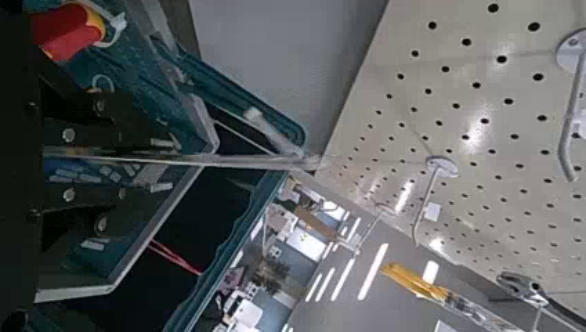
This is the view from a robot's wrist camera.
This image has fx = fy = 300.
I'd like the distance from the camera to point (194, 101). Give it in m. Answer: Along the camera's viewing axis, point (194, 101) is 0.268 metres out.
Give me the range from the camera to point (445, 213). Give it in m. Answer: Point (445, 213) appears at a camera distance of 0.426 metres.
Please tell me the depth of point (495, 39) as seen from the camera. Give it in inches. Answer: The camera is separated from point (495, 39) by 8.5 inches.
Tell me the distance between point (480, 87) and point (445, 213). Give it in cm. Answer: From point (480, 87) to point (445, 213) it is 22.7 centimetres.
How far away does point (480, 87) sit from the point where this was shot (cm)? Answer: The estimated depth of point (480, 87) from the camera is 25.1 centimetres.
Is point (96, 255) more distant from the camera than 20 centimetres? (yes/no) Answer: Yes.
